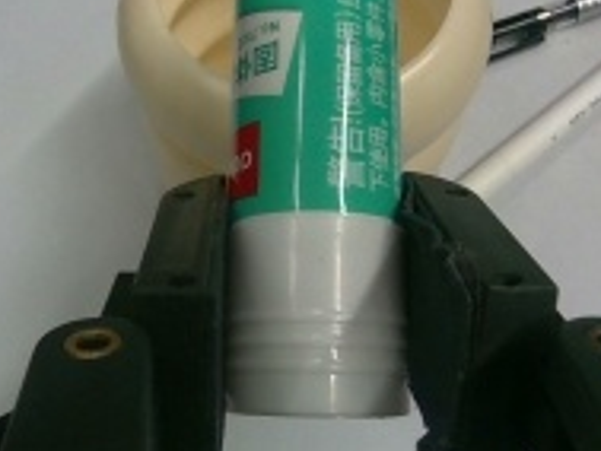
Of point <176, 160> and point <294, 36>, the more remote from the camera is point <176, 160>.
The distance from the camera to point <249, 36> is 10.2cm.
Along the camera's viewing axis, point <573, 39> is 29.6cm out.
Point <33, 274> sits 24.8cm from the camera.
